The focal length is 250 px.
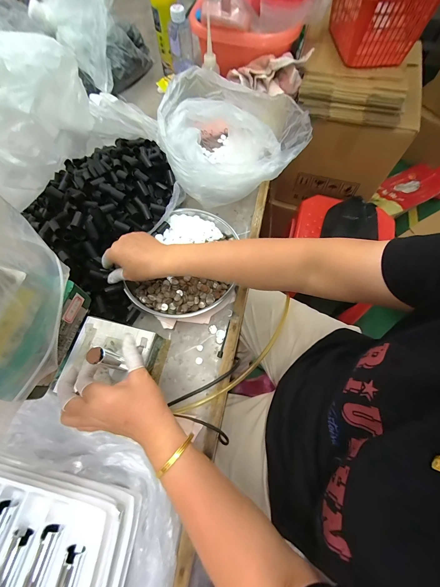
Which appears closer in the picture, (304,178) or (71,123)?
(71,123)

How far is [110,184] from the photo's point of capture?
18.69 inches

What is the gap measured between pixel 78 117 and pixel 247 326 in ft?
1.56

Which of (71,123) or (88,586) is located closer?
(88,586)

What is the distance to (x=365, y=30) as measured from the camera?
538mm

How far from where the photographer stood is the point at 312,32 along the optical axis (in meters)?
0.63

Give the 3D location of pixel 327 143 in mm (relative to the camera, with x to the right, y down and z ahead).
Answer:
(313, -437, 717)

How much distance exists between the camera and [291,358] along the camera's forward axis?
516 millimetres

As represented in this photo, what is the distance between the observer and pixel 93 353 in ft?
0.96

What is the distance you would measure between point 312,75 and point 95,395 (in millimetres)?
810

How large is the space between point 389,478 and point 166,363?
12.83 inches

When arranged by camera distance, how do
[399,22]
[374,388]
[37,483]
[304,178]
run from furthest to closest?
[304,178]
[399,22]
[37,483]
[374,388]

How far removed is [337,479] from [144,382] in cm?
22.5

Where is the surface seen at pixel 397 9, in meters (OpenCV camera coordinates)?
(0.361, -0.577, 0.499)

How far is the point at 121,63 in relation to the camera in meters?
0.67

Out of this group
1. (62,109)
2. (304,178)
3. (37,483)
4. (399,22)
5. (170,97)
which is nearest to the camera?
(37,483)

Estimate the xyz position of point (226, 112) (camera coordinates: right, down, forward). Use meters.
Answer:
(0.013, -0.365, 0.495)

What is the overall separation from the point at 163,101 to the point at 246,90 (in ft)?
0.50

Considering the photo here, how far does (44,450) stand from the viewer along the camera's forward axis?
32.7 cm

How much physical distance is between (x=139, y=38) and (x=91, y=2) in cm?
14.6

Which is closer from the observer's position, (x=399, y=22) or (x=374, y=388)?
(x=374, y=388)

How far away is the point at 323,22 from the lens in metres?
0.61

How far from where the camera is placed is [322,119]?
64.1 centimetres
